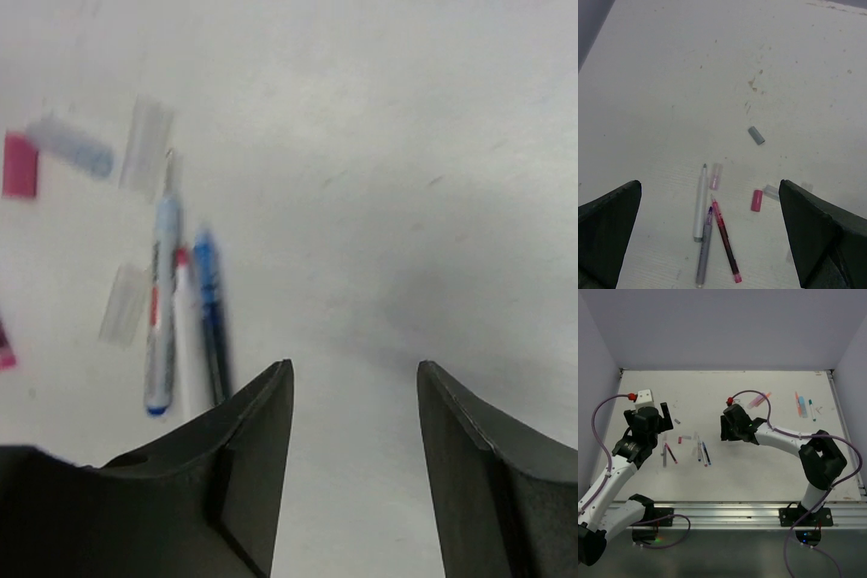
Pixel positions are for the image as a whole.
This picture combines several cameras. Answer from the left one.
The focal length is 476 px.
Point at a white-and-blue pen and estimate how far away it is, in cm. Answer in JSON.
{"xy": [162, 307], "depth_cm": 21.7}
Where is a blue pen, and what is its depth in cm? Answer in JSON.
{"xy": [212, 312], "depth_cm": 21.6}
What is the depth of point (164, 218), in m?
0.210
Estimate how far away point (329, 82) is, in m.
0.187
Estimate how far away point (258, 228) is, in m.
0.207
